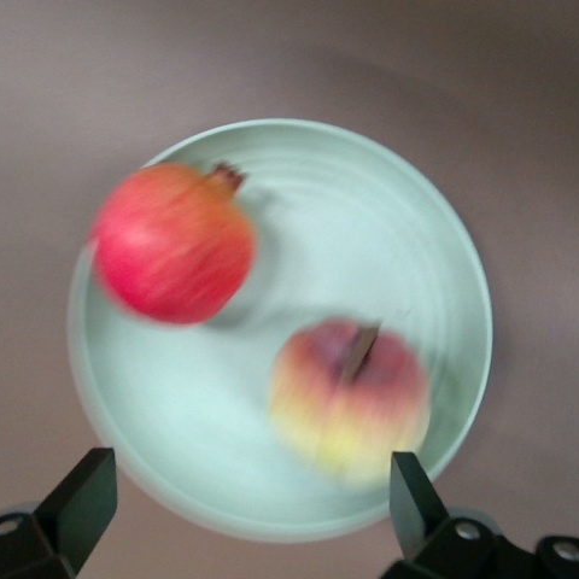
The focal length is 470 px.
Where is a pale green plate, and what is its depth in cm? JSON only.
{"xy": [361, 240], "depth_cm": 26.0}
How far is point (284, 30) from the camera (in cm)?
25.7
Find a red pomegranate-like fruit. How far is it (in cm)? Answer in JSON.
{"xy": [173, 240], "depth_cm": 20.2}
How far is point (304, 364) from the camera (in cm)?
20.2
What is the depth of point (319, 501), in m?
0.270
